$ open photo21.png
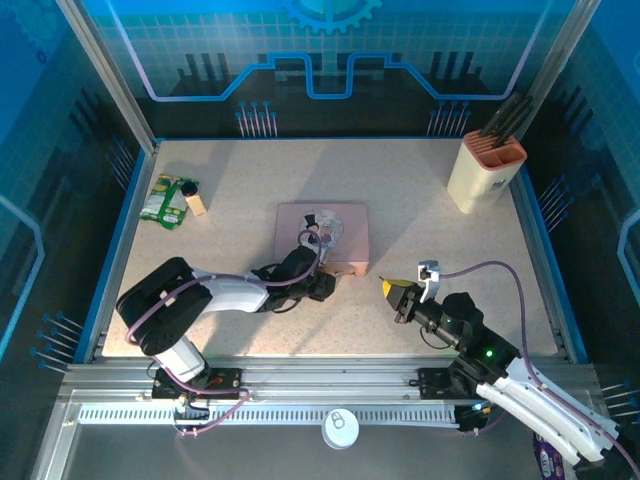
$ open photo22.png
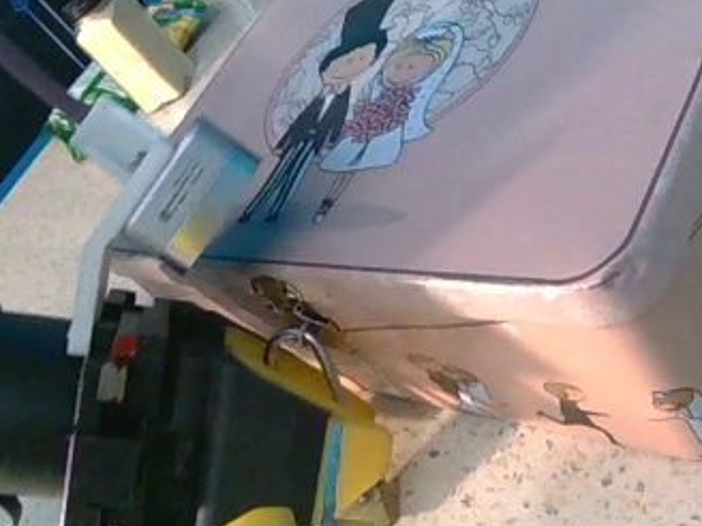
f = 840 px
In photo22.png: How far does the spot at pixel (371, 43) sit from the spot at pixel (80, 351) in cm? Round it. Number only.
16
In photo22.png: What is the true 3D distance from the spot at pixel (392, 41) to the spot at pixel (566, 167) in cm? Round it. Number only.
12
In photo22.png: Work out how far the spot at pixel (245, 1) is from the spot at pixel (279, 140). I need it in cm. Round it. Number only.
43
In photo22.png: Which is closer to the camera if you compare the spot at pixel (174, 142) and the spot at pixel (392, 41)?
spot at pixel (174, 142)
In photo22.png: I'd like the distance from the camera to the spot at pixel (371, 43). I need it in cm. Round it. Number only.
32
